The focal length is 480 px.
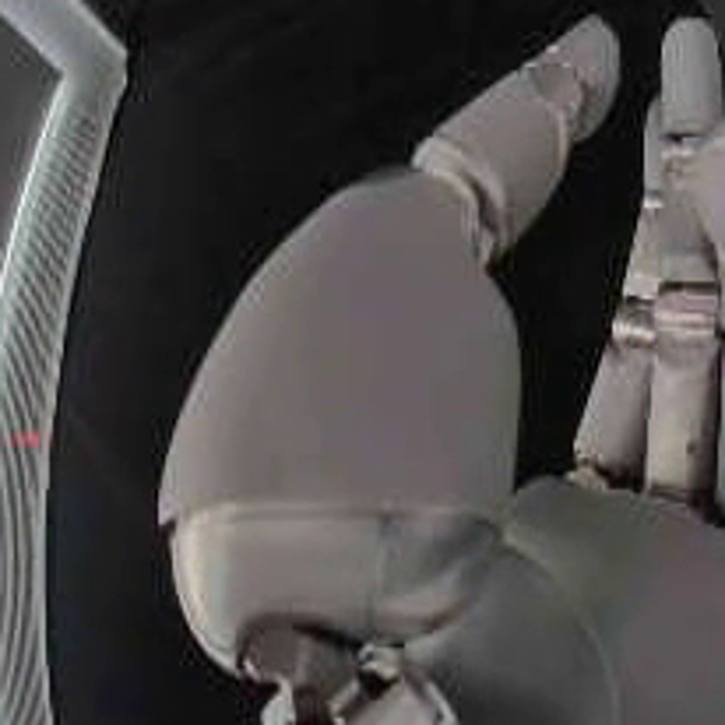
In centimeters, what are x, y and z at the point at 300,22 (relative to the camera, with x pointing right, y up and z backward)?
(-19.4, 64.2, -105.9)

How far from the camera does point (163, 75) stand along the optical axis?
1454 mm

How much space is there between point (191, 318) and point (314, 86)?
49.7cm

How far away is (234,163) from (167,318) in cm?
33.7

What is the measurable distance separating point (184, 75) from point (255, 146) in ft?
1.749

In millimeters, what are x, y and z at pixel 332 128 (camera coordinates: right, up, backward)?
(-75, 365, -912)

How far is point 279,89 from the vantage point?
3.425 ft

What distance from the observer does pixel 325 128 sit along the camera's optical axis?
0.924 meters

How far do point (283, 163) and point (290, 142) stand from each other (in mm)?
39

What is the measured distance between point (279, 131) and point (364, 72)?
23.0 cm

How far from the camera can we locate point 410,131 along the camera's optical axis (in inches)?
31.08

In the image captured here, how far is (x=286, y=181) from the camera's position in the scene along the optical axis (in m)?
0.963

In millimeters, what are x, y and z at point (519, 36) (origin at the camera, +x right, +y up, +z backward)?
(247, 444, -686)

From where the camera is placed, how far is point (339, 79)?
36.50 inches

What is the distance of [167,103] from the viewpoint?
4.552 feet

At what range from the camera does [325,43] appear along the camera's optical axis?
3.216 feet

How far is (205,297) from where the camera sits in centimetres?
107.0
